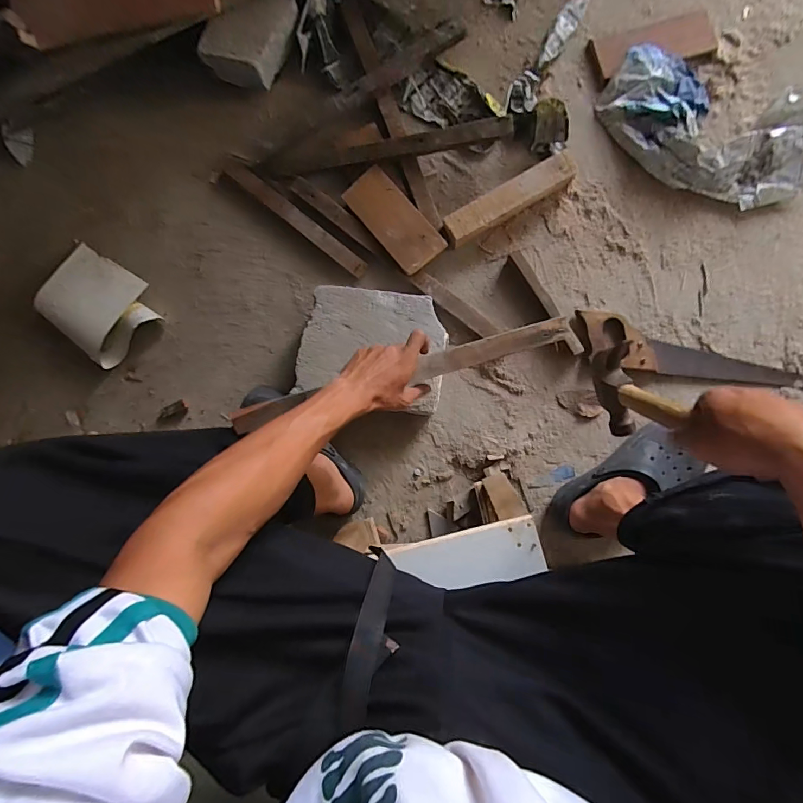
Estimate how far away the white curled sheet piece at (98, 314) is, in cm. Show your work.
Endpoints: (76, 246), (161, 321)
Real size ≈ 21.7 cm
Size in pixels = sqrt((161 - 76)^2 + (321 - 246)^2) = 113 px
Focal length ≈ 420 px
Distance from the camera = focal length * real size / size in pixels = 420 * 21.7 / 113 = 80.7 cm
